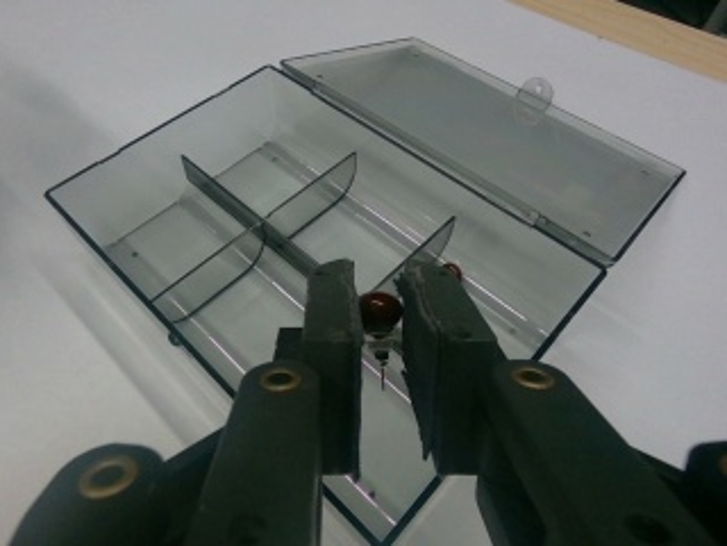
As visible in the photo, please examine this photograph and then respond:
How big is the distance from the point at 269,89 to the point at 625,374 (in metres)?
0.21

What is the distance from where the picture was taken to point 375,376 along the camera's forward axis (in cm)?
20.0

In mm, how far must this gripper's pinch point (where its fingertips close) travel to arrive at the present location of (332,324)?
34

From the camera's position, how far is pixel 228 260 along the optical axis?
22.9 cm

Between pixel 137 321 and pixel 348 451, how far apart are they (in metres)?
0.16

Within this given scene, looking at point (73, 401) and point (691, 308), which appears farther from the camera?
point (691, 308)

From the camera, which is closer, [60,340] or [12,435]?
[12,435]

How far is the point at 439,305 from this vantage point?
0.282 feet

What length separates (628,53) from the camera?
1.098ft

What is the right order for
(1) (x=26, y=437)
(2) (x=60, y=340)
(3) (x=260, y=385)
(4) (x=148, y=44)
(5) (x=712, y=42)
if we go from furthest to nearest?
(5) (x=712, y=42) → (4) (x=148, y=44) → (2) (x=60, y=340) → (1) (x=26, y=437) → (3) (x=260, y=385)

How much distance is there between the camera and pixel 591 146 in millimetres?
281

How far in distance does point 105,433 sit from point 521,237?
0.20 metres

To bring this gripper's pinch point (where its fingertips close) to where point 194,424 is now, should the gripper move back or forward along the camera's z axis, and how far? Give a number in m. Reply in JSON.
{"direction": "forward", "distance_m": 0.074}

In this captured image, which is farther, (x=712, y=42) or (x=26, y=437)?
(x=712, y=42)

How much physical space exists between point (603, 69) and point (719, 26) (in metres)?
1.36

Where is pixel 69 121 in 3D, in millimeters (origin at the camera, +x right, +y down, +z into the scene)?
(-176, -90, 283)

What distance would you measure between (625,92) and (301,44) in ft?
0.69

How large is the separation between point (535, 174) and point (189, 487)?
0.818 ft

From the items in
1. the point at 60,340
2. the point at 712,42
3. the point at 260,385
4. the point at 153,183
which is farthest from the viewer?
the point at 712,42

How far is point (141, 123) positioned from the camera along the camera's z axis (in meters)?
0.28

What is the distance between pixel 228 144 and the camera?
0.839 ft

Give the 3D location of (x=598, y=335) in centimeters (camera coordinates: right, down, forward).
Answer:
(9.9, 2.6, 21.4)

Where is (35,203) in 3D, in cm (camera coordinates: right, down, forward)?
(-17.1, -3.6, 24.7)

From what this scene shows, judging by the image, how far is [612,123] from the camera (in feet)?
0.96

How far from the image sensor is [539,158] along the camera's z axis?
275mm

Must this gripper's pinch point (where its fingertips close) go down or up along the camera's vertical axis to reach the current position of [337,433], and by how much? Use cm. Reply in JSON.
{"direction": "down", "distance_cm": 1.9}

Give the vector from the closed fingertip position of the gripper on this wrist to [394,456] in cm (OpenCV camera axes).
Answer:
(0.9, 6.1, 7.0)
